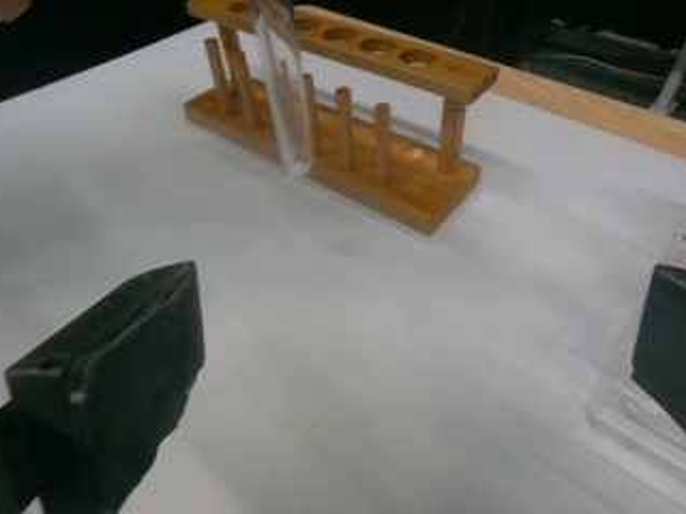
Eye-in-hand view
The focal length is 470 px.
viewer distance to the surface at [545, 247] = 28.3 centimetres.
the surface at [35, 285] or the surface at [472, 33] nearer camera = The surface at [35, 285].
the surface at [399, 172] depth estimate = 31.5 centimetres.
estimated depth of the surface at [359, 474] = 20.0 centimetres.
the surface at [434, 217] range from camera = 28.5 centimetres.
